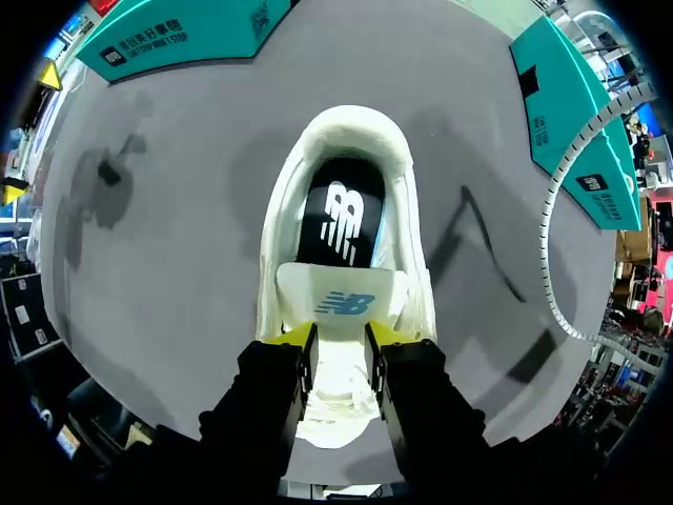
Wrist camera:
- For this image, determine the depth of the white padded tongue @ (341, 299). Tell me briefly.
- It's roughly 11.6 centimeters from the lens.
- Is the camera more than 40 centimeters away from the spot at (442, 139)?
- No.
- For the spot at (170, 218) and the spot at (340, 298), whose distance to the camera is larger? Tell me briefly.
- The spot at (170, 218) sits farther back.
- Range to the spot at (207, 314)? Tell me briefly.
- I'd say 19.2 centimeters.
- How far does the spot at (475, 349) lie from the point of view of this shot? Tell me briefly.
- Somewhere near 21.7 centimeters.
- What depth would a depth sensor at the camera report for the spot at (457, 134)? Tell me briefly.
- 20.8 centimeters.
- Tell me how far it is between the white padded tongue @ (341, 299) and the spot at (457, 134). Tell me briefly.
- 22.3 centimeters
